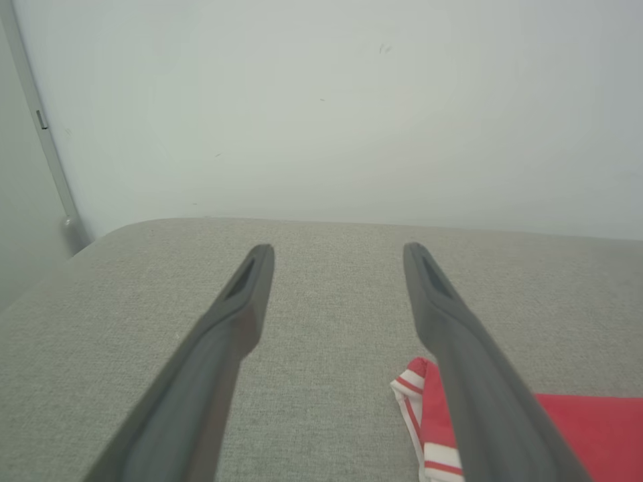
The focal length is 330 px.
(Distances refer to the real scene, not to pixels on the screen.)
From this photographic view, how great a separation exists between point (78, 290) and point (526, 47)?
74.2cm

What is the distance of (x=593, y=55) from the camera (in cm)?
51.6

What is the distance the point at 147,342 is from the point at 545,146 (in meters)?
0.716

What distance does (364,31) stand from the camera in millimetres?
541

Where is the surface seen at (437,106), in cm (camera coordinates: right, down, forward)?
(21.6, -25.2, 58.5)

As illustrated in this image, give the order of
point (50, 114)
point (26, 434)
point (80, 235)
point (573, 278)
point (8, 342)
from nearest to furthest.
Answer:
point (26, 434) < point (8, 342) < point (573, 278) < point (50, 114) < point (80, 235)

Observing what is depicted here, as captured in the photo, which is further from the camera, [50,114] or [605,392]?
[50,114]

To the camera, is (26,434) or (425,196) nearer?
(26,434)

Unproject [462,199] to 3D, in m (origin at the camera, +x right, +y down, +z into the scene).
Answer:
(0.296, -0.089, 0.663)

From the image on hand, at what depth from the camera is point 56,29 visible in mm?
588

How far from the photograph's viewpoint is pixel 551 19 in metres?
0.499

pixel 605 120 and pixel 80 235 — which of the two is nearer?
pixel 605 120

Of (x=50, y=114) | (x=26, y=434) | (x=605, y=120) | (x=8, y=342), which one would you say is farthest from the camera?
(x=50, y=114)

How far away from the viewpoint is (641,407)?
0.219m

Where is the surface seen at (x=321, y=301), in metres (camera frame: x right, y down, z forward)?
(0.001, 0.060, 0.331)

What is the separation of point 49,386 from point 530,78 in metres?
0.763

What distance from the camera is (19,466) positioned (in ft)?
0.682

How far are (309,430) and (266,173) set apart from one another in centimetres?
54.6

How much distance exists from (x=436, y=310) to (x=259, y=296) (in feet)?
0.149

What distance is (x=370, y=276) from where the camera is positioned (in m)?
0.367

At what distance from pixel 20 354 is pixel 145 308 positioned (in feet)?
0.321

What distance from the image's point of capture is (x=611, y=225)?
668 mm

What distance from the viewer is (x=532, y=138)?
0.593 m
